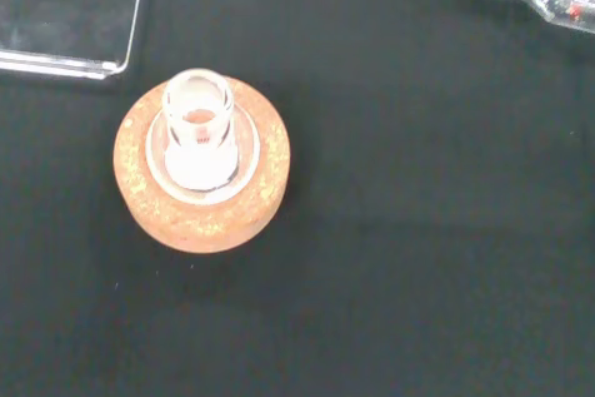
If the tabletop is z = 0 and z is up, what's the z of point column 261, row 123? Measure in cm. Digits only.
3.1
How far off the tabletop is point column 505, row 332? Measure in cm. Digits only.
0.0
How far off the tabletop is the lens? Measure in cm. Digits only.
35.4
